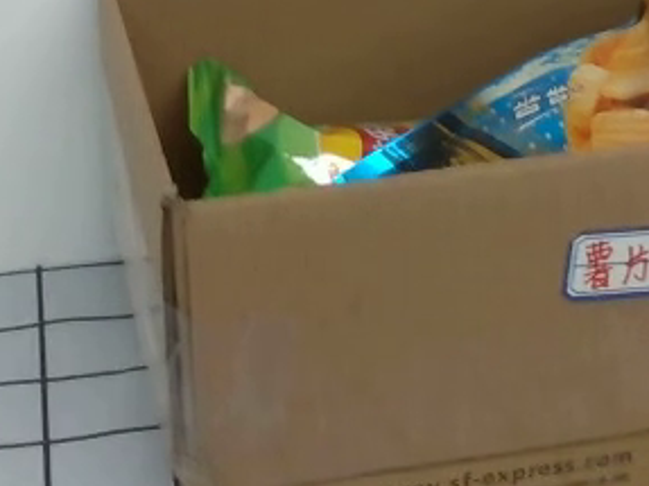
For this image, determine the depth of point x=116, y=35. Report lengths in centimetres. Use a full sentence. Seen from the camera, point x=116, y=35 lies at a depth of 52.7cm.
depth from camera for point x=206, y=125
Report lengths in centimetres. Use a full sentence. The range from the camera to point x=206, y=125 is 58.1cm.
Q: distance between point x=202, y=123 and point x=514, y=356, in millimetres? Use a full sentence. Point x=202, y=123 and point x=514, y=356 sit about 192mm from each other.
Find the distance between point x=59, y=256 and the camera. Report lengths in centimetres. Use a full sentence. From the viewpoint of this photo, point x=59, y=256 is 65.8cm away.
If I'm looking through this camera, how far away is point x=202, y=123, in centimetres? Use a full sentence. The range from the camera to point x=202, y=123 is 58.3cm.
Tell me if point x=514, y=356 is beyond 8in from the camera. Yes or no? yes
